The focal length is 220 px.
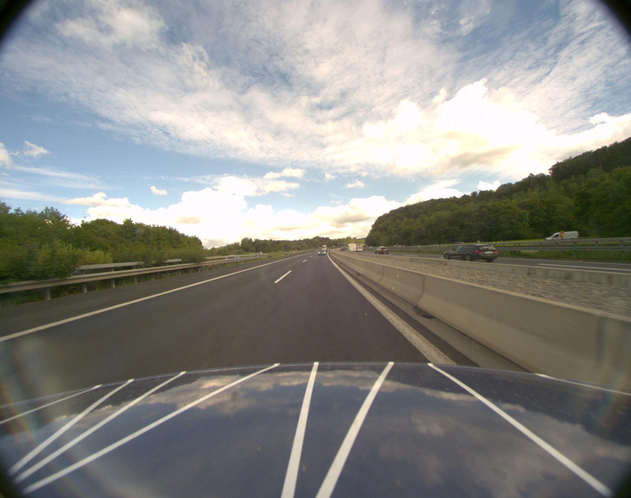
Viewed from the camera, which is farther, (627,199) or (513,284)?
(627,199)

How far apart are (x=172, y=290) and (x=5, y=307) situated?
489 cm

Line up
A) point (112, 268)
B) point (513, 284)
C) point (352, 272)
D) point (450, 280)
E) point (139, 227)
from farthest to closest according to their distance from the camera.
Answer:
point (139, 227) > point (352, 272) > point (112, 268) > point (450, 280) > point (513, 284)

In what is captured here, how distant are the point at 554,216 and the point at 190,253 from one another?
10609cm

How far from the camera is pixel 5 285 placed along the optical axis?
277 inches

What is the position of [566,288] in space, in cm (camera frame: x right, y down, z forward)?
(513, 75, 456)

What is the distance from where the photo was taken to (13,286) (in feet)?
23.9

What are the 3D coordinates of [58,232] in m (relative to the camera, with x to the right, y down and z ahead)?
(-39.74, -2.87, 34.15)

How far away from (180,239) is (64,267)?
239 feet

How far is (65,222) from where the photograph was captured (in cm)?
3598

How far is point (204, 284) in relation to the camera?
37.1 feet

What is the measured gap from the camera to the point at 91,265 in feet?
33.8

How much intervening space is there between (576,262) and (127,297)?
26759 mm

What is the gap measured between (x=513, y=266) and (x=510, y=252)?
3.64ft

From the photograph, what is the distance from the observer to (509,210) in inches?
3004

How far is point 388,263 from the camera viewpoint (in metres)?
13.5

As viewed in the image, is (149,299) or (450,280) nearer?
(450,280)

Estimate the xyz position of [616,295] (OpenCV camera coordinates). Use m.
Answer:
(5.11, 0.76, 3.77)

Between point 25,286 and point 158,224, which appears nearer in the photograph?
point 25,286

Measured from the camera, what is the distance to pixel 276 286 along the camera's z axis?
33.7 ft

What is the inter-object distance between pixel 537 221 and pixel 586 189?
39582 mm

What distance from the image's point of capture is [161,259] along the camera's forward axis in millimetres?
13885

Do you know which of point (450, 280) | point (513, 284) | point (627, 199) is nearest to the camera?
point (513, 284)
